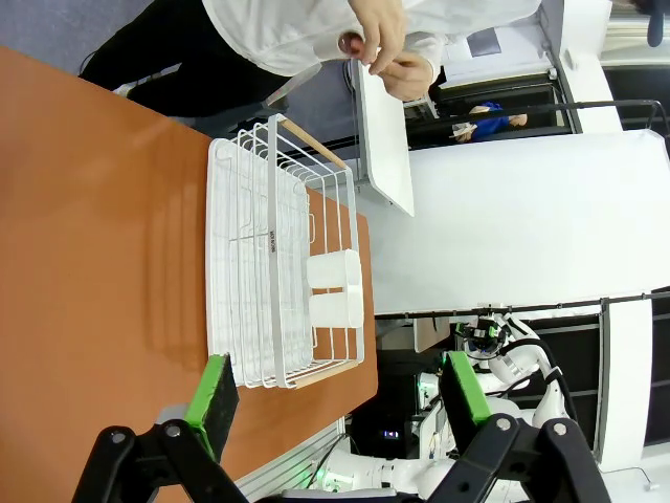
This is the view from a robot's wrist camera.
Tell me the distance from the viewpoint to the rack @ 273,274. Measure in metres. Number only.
0.520
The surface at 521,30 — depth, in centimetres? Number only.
407.3
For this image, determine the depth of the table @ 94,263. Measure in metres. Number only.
0.396
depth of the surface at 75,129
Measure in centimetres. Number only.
37.4
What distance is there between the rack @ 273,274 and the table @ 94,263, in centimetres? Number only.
24.0
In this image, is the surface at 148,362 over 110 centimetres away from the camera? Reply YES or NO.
NO
